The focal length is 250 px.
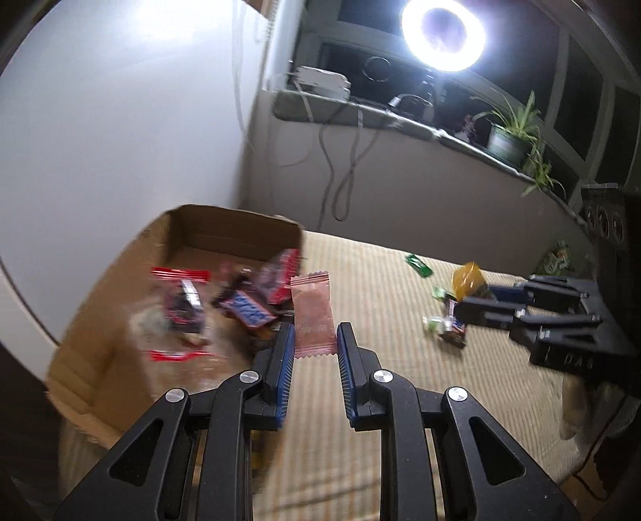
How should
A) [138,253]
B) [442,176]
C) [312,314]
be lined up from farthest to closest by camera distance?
[442,176] → [138,253] → [312,314]

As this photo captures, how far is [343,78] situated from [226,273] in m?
0.590

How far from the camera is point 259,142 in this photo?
0.575 m

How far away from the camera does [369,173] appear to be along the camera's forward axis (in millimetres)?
601

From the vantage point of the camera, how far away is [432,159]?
555mm

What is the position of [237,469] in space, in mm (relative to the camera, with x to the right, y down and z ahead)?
(-19, 49, 42)

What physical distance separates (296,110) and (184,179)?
0.351 metres

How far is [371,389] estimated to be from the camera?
0.247 feet

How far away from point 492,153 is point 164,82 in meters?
0.859

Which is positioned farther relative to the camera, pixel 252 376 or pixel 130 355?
pixel 130 355

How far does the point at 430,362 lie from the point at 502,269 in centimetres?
80.1

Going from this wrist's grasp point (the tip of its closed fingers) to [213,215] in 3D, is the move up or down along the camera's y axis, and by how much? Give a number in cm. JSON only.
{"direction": "up", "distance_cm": 9.4}

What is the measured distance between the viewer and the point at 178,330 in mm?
143

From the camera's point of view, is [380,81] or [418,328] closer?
[418,328]

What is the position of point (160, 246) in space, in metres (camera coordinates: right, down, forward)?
(-0.177, -0.021, 0.242)

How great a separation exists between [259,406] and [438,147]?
676mm

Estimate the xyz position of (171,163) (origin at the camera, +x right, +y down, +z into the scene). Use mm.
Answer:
(-196, -139, 274)

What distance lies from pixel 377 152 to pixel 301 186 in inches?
8.80

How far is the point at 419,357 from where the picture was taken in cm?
23.7

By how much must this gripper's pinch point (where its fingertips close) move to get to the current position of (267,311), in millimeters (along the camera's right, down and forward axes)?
(-34, -1, 43)

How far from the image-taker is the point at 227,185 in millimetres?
516

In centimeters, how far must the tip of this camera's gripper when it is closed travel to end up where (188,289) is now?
9.9

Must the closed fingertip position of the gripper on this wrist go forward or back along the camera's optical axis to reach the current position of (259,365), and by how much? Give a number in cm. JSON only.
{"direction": "back", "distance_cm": 4.2}

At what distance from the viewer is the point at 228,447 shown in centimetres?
4.8

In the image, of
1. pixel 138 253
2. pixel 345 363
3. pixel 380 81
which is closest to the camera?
pixel 345 363

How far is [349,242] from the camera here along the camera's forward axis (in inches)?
14.59

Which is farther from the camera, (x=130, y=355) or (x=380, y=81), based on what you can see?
(x=380, y=81)
